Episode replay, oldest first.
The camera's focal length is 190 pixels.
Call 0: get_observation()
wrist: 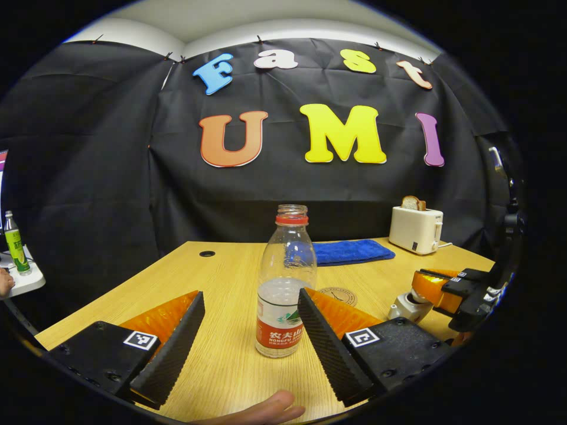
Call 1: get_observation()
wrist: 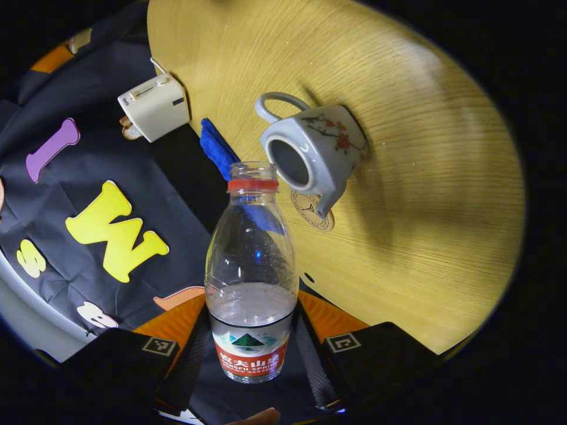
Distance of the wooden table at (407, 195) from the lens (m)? 0.120 m
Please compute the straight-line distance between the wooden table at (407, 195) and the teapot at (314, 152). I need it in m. 0.088 m
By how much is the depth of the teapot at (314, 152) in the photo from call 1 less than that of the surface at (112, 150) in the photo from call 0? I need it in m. 0.401 m
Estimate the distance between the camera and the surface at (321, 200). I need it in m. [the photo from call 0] 0.688 m
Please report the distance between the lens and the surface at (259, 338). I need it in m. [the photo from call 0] 0.172 m
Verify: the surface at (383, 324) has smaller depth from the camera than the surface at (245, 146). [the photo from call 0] yes
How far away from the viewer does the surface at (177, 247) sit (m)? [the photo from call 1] 0.561 m
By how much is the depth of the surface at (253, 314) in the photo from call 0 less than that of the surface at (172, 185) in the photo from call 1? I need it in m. 0.254 m
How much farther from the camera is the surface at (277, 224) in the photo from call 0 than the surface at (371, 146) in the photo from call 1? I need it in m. 0.048 m
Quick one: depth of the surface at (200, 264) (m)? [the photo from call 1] 0.606 m
